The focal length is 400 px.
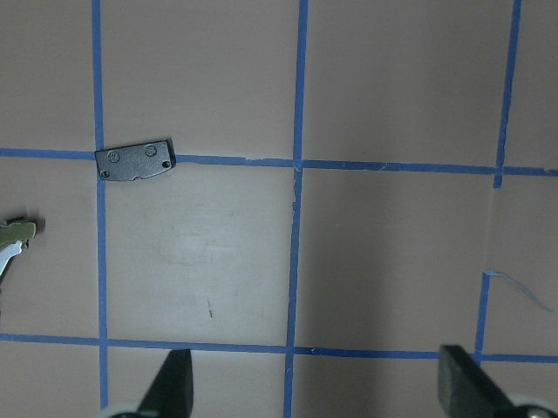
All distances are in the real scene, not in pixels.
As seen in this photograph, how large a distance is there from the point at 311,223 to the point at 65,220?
305 millimetres

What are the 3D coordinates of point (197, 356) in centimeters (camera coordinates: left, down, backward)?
(10.9, 19.0, -52.5)

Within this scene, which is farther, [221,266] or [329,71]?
[221,266]

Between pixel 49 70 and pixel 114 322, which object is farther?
pixel 114 322

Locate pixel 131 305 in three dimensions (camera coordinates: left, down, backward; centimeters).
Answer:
(19.2, 12.1, -51.6)

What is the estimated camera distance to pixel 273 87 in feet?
1.565

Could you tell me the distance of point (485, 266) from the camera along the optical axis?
1.651 ft

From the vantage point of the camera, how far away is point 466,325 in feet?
1.687

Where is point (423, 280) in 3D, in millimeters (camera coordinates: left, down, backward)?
(-178, 88, -507)

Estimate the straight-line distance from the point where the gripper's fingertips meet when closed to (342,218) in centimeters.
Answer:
34.6

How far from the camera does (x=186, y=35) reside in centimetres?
47.0

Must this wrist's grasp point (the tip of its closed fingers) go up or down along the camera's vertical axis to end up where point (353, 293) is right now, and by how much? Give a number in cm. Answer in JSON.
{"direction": "down", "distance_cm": 4.8}

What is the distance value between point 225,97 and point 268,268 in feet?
0.708

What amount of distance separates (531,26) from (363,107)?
0.697ft

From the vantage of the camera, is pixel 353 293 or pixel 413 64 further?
pixel 353 293

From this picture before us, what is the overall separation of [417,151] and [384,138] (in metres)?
0.042

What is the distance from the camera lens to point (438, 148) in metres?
0.485

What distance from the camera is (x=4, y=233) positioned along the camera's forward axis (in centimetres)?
48.1

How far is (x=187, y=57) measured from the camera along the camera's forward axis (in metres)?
0.473

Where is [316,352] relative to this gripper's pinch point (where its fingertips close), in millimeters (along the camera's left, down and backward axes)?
(-32, 125, -361)

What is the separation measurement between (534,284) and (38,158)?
0.632 metres

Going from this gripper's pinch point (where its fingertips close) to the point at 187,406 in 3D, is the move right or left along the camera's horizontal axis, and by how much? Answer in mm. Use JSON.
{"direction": "left", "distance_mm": 45}

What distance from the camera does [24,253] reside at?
50.9 cm

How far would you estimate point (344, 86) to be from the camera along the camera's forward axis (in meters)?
0.476

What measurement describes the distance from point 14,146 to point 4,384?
0.315m
